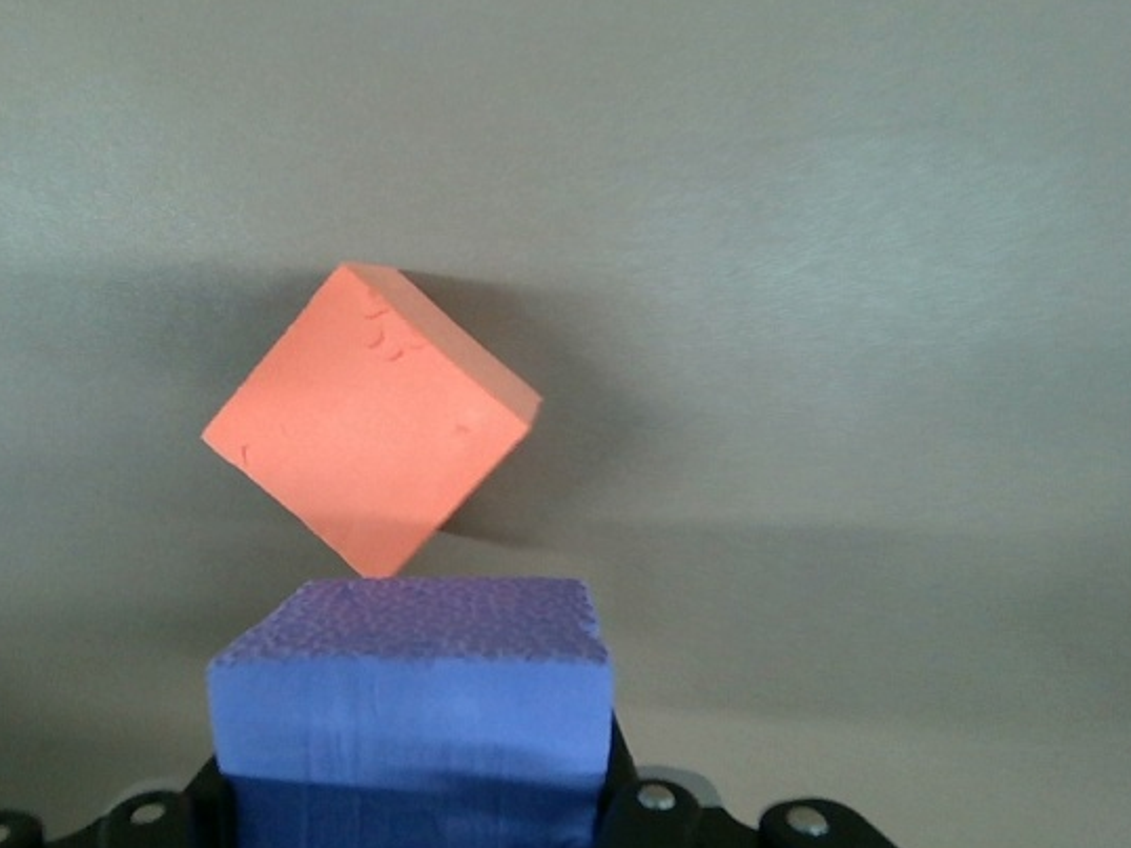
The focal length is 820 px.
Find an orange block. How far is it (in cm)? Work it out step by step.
Position in the image: (371, 417)
Opposite edges: (280, 340), (467, 496)
Apparent size = √((467 - 280)² + (496 - 340)²) = 244 px
True size ≈ 6.1 cm
Distance = focal length × true size / apparent size = 820 × 6.1 / 244 = 20.5 cm
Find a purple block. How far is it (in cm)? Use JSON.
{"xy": [410, 708], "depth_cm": 11.7}
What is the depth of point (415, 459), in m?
0.206
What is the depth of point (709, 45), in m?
0.236
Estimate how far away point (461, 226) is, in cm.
25.3
